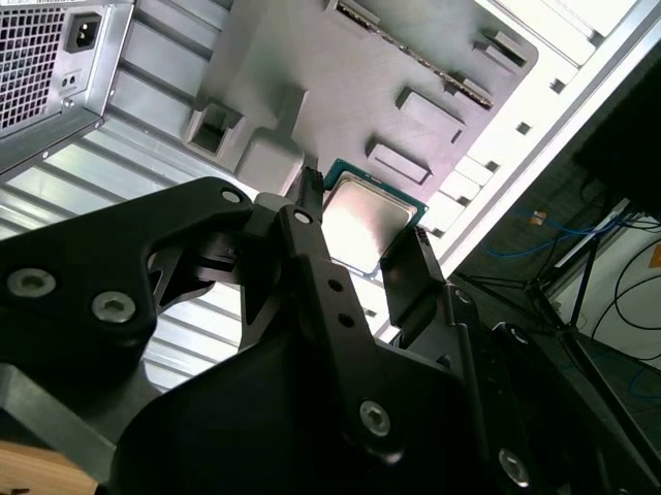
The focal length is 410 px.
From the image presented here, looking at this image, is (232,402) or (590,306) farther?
(590,306)

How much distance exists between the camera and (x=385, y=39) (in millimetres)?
302

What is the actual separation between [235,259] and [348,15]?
251mm

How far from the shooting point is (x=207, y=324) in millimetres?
463

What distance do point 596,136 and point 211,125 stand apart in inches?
49.08

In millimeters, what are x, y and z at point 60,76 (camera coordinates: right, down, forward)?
(-182, -114, 272)

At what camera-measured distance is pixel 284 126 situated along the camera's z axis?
0.233 metres

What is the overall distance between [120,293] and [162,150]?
12.62 inches

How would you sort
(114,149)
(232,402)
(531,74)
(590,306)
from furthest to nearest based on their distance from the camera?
1. (590,306)
2. (114,149)
3. (531,74)
4. (232,402)

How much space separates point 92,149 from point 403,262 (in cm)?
32.3

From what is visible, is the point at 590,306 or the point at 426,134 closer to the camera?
the point at 426,134

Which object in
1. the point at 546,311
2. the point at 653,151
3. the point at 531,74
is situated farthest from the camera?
the point at 546,311

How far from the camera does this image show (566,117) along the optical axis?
1.122 ft

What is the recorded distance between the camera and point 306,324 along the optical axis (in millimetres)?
82

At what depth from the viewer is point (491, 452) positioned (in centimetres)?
7.1

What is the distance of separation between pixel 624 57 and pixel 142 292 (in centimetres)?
39.2

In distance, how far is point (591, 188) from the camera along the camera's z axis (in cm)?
128.5

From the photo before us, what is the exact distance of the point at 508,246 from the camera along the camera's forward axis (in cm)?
141.2

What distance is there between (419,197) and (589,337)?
1458mm

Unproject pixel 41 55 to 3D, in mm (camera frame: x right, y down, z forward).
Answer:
(-170, -113, 239)

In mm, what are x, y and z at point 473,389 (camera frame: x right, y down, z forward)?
(29, 30, 83)

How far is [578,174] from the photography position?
126.3 cm

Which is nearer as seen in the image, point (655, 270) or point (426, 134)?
point (426, 134)
